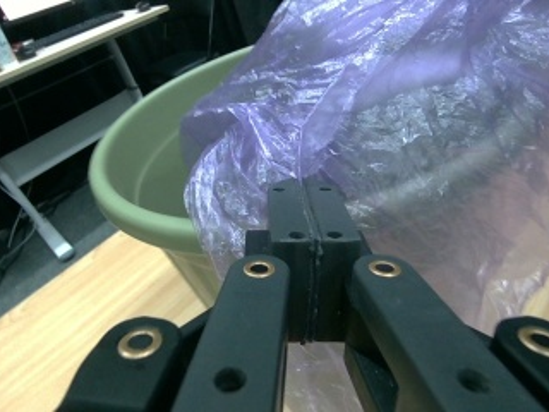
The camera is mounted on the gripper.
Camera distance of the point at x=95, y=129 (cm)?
188.1 cm

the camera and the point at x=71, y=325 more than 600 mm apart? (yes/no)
No

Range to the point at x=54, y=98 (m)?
1.811 m

